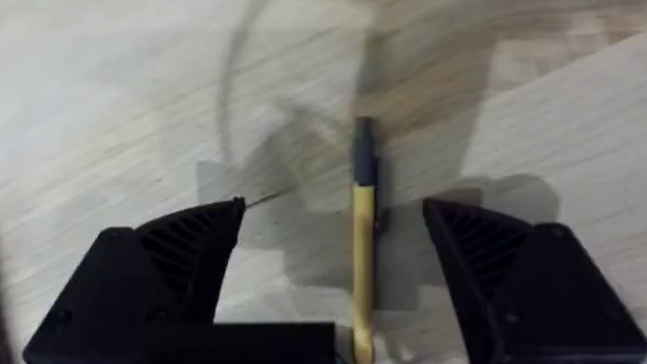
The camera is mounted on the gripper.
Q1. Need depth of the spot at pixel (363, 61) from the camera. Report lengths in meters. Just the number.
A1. 0.195

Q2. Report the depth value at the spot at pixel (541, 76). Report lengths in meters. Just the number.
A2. 0.183

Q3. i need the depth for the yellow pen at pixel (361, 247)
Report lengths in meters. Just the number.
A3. 0.209

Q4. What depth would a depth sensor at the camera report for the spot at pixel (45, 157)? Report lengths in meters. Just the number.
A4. 0.239

